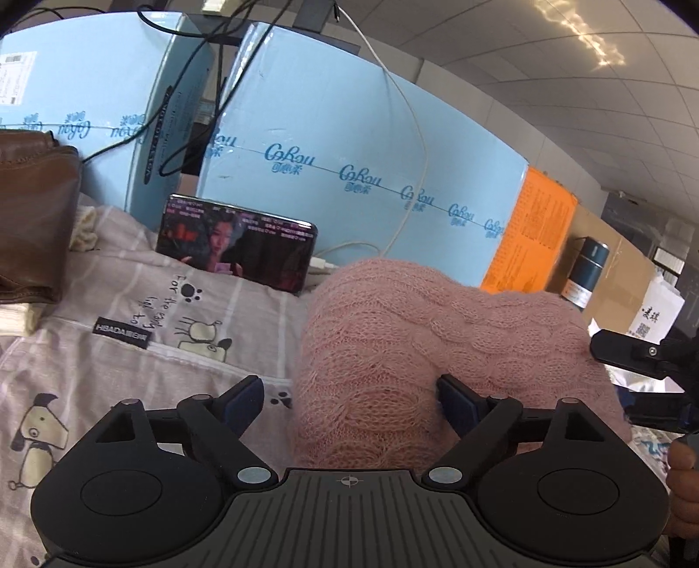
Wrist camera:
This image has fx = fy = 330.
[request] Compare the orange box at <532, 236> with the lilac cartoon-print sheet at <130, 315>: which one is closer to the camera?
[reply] The lilac cartoon-print sheet
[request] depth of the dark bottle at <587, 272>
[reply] 21.8 inches
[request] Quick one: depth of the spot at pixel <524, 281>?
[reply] 24.4 inches
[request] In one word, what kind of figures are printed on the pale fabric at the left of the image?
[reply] Animals
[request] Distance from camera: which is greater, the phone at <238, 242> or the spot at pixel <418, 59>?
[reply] The spot at pixel <418, 59>
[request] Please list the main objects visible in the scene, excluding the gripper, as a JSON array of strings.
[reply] ["light blue boxes", "smartphone", "brown leather item", "pink textile item", "printed fabric", "orange box", "cardboard box", "dark cylindrical container", "cables"]
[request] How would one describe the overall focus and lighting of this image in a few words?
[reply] Mostly sharp, with adequate indoor lighting
